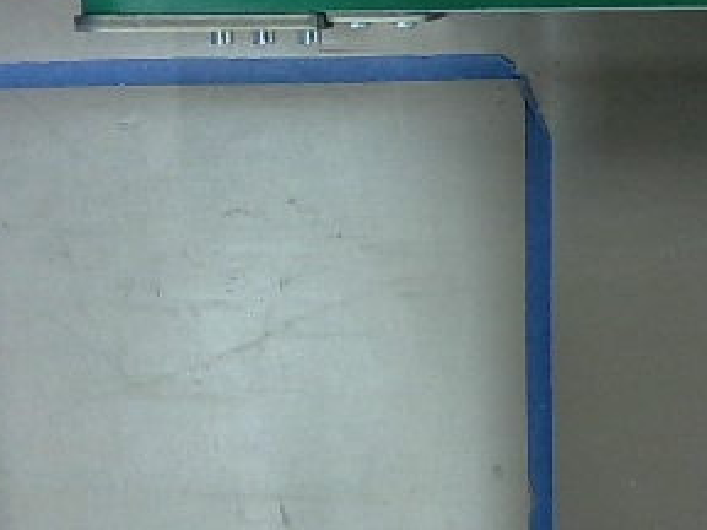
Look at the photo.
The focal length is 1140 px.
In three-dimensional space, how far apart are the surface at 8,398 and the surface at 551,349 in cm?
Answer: 21.8 cm.
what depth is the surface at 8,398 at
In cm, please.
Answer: 47.9 cm.
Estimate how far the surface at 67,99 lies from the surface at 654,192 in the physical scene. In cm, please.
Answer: 22.9 cm.
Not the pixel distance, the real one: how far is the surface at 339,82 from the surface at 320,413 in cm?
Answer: 13.3 cm.
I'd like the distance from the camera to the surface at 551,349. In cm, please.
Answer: 45.0 cm.
